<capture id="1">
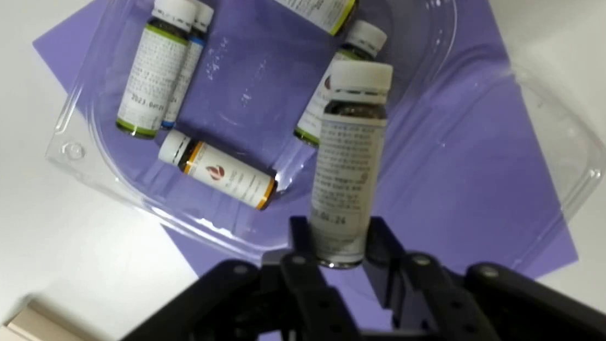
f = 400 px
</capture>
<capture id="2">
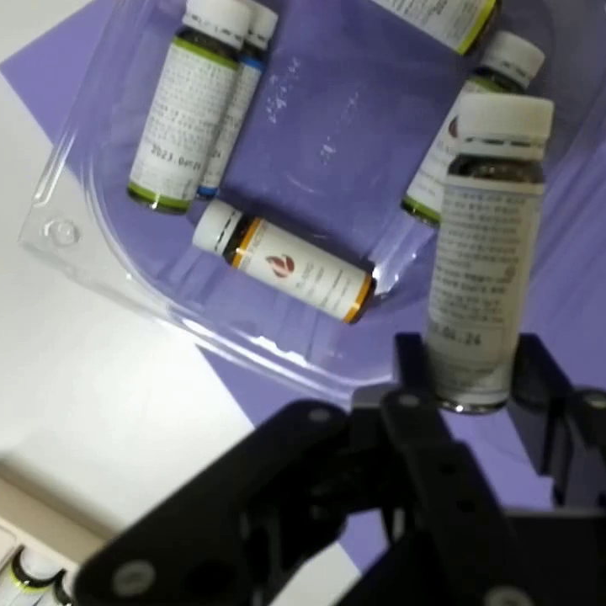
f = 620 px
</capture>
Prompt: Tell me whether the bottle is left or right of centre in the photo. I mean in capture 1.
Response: left

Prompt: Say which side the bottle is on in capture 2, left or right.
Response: left

